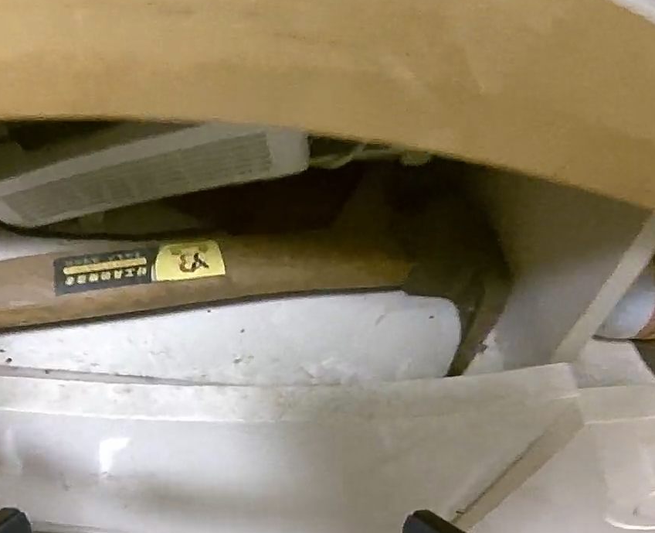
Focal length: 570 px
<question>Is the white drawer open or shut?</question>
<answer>The drawer is open, so some of the things inside can be seen.</answer>
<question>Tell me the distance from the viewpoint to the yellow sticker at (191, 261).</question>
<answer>approx. 21.2 centimeters</answer>
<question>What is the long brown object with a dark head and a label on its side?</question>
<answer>It looks like a hammer with a wooden handle.</answer>
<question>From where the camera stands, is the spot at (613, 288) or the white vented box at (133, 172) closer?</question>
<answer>the spot at (613, 288)</answer>
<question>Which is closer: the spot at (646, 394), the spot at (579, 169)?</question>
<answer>the spot at (579, 169)</answer>
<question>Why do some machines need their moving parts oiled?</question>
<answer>Oil reduces friction, so the parts move smoothly and wear out more slowly.</answer>
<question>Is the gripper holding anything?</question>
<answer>No, only two dark tips show at the bottom edge, and they aren't holding anything in view.</answer>
